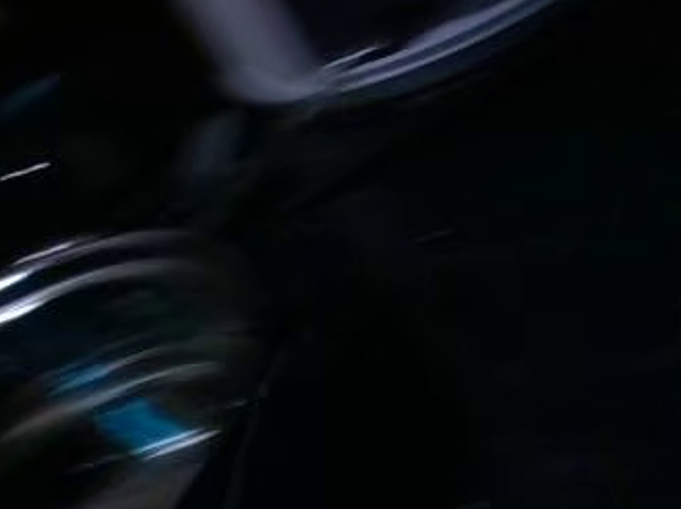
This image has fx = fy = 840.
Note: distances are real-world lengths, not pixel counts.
Distance from the spot at [659, 232] to the spot at [141, 367]? 16.4 cm
Do you think the spot at [170, 404] or the spot at [470, 501] is closer to the camera? the spot at [470, 501]
Distance from the spot at [158, 284] to the spot at [38, 350]? 4.3 cm
How much farther than the spot at [141, 367] is the spot at [251, 23] from the camera? 9.6 cm
Based on this photo, what's the distance between the spot at [170, 404] and the spot at [251, 23]? 18.2 cm
Depth order question: does the spot at [659, 232] come after the spot at [158, 284] going away from the camera? no
How far does the camera sit from the spot at [38, 350]? 28.5 cm
